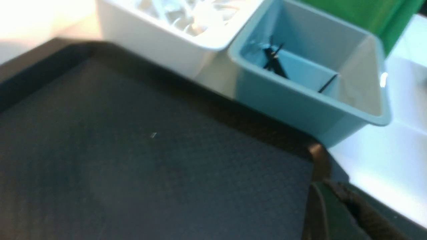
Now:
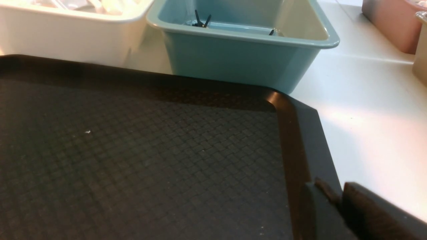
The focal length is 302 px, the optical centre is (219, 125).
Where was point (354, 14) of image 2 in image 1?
[421, 77]
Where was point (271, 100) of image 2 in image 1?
[312, 150]
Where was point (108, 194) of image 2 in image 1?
[157, 197]
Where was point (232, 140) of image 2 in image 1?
[266, 179]
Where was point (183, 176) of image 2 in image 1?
[218, 200]
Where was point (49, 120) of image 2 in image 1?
[126, 114]
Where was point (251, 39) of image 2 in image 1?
[312, 99]
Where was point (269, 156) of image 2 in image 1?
[293, 205]
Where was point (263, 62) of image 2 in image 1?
[316, 117]
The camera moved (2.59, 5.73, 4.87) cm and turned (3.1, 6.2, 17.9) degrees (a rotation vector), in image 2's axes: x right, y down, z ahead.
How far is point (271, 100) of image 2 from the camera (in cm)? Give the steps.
Match in image 1: (312, 150)
Lens distortion: small
Without the rotation = (312, 150) rotated by (-3.1, -6.2, -17.9) degrees = (284, 141)
Parallax in y = 141 - 100 = 41 px
Pixels from centre = 141 - 125 = 16 px
Depth = (focal length * move down - pixels from centre * move ahead) / parallax = (302 * 5.73 - 16 * 4.87) / 41 = (1730.46 - 77.92) / 41 = 1652.54 / 41 = 40.3 cm
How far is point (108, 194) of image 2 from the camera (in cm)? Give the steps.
Match in image 1: (157, 197)
Lens distortion: small
Without the rotation = (157, 197) rotated by (-3.1, -6.2, -17.9) degrees = (150, 238)
Parallax in y = 238 - 194 = 44 px
Pixels from centre = 238 - 125 = 113 px
Depth = (focal length * move down - pixels from centre * move ahead) / parallax = (302 * 5.73 - 113 * 4.87) / 44 = (1730.46 - 550.31) / 44 = 1180.15 / 44 = 26.8 cm
